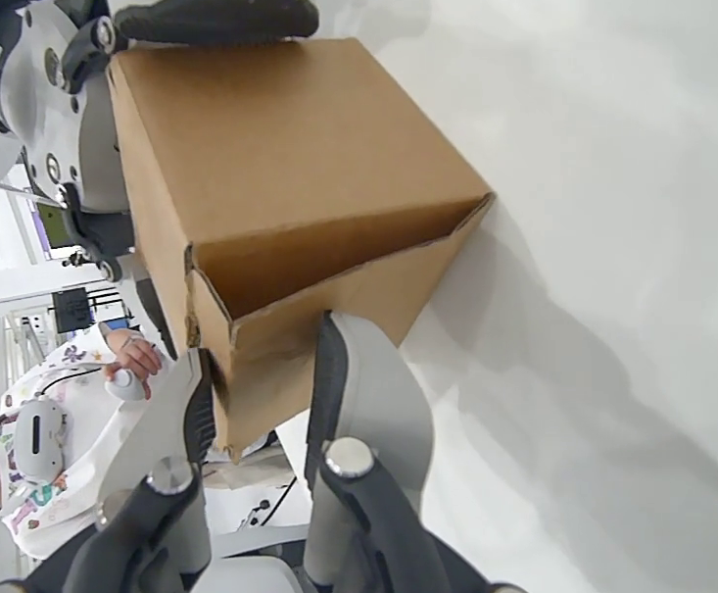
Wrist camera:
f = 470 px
Q1. The surface at [287, 89] is it farther from camera than the surface at [123, 214]? True or false?
A1. false

Q2. distance from camera to the surface at [339, 311]?
A2. 4.7 in

Q3. Tell me how far into the scene the surface at [454, 254] sits, measured from the camera.
A3. 5.6 in

Q4. Determine the distance from the surface at [287, 89] to the surface at [475, 547].
A4. 6.4 in

